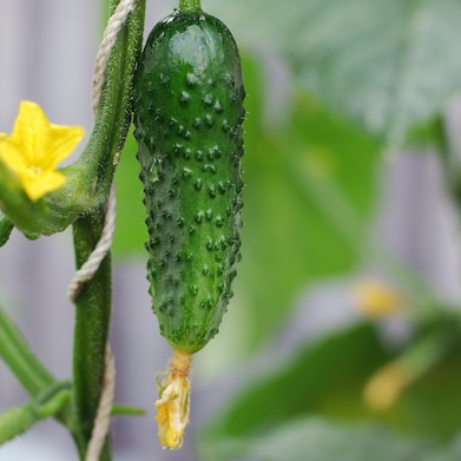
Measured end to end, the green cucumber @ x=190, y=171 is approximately 103 millimeters.
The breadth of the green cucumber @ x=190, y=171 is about 30 millimeters.
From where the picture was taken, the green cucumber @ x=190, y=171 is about 434 millimeters away.
